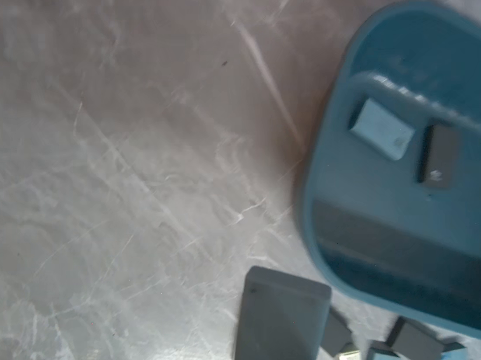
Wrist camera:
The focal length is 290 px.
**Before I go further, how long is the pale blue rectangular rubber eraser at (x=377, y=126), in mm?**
45 millimetres

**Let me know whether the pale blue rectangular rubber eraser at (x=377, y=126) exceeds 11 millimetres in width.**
yes

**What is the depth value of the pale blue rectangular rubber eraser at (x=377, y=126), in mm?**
220 millimetres

